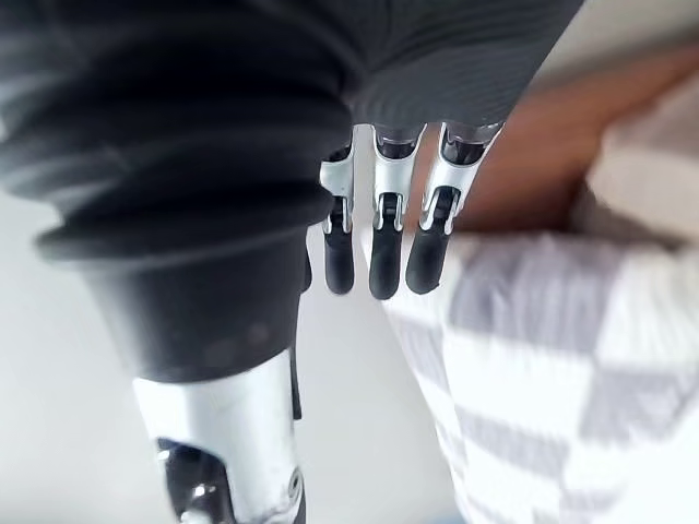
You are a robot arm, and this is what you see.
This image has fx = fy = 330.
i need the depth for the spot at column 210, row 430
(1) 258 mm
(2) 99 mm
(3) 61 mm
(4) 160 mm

(3)

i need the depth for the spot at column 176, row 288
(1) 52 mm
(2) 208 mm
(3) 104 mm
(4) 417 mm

(1)

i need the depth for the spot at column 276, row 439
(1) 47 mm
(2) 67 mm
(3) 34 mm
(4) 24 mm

(2)

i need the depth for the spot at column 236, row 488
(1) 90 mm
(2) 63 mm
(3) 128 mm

(2)

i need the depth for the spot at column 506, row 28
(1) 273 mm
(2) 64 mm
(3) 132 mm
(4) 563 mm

(2)

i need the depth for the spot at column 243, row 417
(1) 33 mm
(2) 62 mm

(2)

